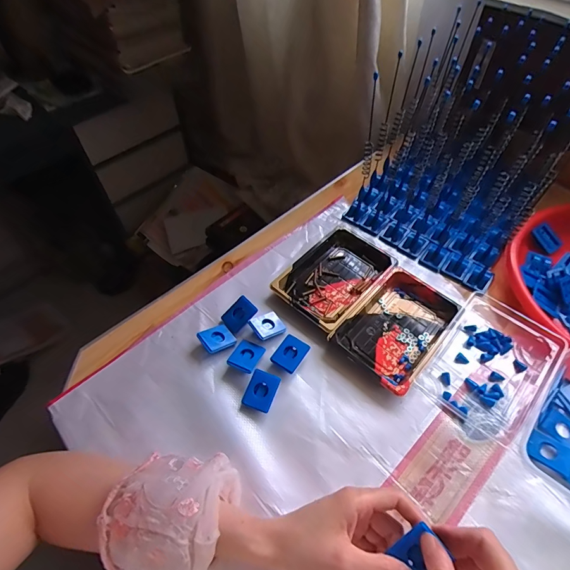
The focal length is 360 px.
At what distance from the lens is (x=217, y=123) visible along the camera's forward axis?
48.47 inches

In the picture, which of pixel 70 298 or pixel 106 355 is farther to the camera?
pixel 70 298

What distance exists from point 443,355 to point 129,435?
40.3 cm

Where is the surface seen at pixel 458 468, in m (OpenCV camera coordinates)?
(0.190, 0.200, 0.391)

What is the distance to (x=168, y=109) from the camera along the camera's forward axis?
1.101m

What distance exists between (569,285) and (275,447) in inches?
18.03

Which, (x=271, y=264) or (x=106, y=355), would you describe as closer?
(x=106, y=355)

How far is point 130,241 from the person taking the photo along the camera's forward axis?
122.2cm

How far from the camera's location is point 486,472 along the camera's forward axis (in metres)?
0.389

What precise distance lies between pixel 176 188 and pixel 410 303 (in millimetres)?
1011

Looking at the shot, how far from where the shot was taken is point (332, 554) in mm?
282

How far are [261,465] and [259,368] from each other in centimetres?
11.2

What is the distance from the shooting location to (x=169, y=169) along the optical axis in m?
1.243

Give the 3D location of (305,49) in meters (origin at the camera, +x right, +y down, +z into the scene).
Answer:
(0.046, -0.519, 0.818)

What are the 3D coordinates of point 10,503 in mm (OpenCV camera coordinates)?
(-237, 188, 306)

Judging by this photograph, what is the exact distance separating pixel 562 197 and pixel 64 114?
113.9cm

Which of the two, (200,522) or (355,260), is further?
(355,260)

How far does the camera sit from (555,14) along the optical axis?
540 mm

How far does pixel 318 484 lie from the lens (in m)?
0.385

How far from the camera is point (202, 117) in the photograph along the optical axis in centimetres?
119.2

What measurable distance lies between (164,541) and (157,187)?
1.161m

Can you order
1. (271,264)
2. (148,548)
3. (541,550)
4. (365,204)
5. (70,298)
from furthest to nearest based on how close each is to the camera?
(70,298) → (365,204) → (271,264) → (541,550) → (148,548)

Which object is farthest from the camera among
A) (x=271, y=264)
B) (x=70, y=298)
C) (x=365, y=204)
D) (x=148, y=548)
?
(x=70, y=298)
